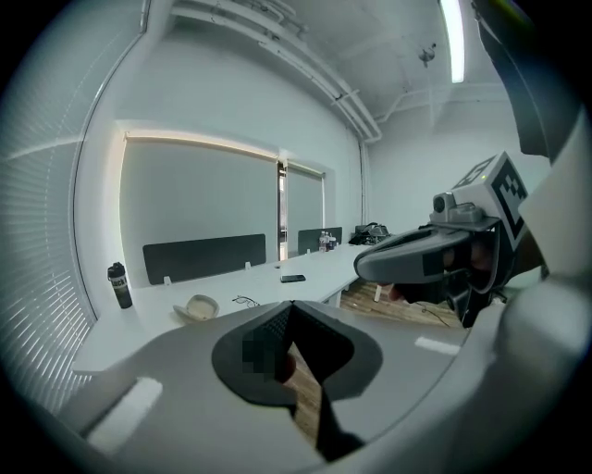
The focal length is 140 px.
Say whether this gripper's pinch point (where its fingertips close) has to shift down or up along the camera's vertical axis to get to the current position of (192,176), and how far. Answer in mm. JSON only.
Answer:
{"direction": "up", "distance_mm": 487}

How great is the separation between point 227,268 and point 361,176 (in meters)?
2.85

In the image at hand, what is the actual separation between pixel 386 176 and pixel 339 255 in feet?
7.64

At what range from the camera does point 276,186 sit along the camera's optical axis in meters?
1.34

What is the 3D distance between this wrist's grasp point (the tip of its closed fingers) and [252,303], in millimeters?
561

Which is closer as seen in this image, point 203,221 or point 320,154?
point 203,221

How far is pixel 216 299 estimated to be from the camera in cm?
57.7

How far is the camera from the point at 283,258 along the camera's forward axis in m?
1.51

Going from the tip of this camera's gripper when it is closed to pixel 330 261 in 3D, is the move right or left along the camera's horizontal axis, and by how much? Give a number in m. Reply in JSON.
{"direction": "right", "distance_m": 0.303}

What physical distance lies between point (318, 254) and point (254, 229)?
67.7 cm

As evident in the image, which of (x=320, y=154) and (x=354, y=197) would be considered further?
(x=354, y=197)

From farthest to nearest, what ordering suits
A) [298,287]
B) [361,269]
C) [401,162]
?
[401,162]
[298,287]
[361,269]

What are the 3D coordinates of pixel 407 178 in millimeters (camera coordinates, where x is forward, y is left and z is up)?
(2157, -2194, 1122)

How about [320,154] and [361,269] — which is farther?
[320,154]

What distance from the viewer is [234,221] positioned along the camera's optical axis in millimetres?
1088

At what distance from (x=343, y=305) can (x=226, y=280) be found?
5.085ft

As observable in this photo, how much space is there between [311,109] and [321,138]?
43.8 cm

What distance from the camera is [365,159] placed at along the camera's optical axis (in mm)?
2574

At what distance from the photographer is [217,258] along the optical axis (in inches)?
32.92

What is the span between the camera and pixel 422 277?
86 millimetres

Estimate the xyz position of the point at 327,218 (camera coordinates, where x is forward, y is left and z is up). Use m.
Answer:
(1.935, -0.478, 0.243)

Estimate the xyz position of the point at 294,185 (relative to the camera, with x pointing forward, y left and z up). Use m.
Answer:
(1.566, -0.006, 0.587)

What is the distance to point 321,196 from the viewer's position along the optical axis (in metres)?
1.93

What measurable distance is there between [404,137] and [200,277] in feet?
12.58

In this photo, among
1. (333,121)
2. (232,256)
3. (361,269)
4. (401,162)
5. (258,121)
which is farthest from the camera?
(401,162)

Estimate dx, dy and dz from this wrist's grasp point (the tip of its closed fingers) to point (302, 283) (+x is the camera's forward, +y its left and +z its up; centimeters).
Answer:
(65.8, -4.2, -21.8)

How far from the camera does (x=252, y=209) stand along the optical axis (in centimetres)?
119.5
